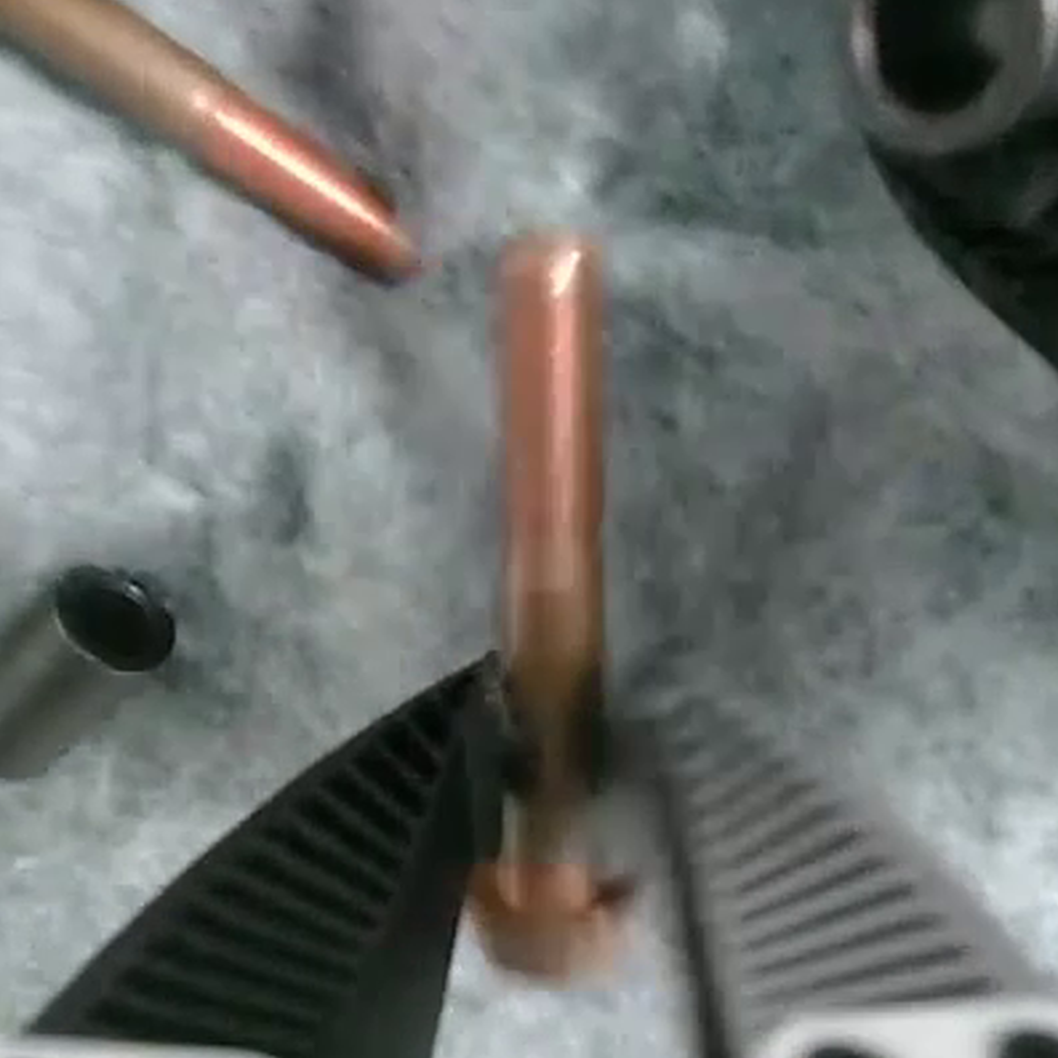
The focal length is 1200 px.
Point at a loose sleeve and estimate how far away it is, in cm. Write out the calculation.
Pixel: (59, 667)
Edge pixels: (14, 620), (100, 715)
Size in the image = sqrt((100 - 14)**2 + (715 - 620)**2) = 128 px
Actual size ~ 1.8 cm
Distance from the camera = focal length * actual size / size in the image = 1200 * 1.8 / 128 = 16.9 cm
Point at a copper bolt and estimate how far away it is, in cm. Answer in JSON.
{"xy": [550, 473], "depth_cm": 12.5}
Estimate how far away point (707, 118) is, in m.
0.15
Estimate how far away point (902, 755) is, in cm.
20.0
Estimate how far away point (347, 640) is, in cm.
18.8
